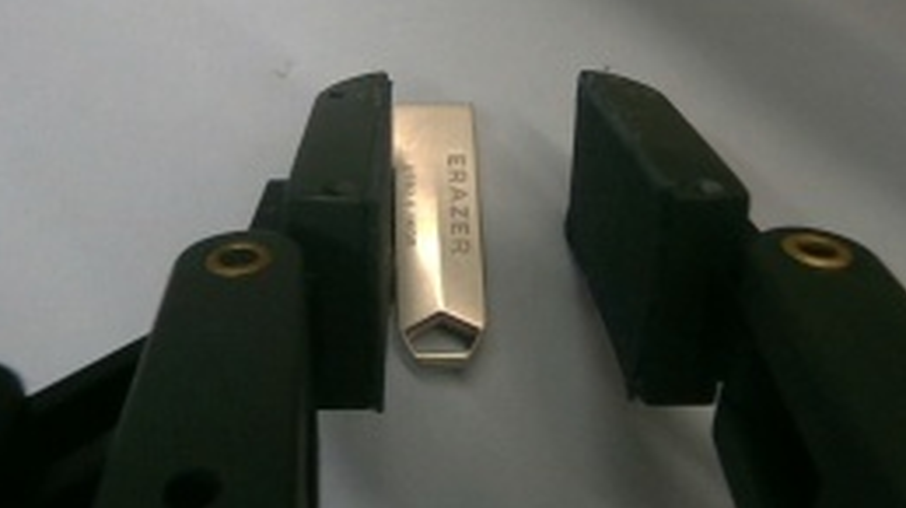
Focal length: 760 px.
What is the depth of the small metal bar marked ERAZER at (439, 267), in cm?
11.2
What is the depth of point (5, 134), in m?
0.117
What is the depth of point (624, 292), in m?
0.081
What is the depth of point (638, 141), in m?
0.081
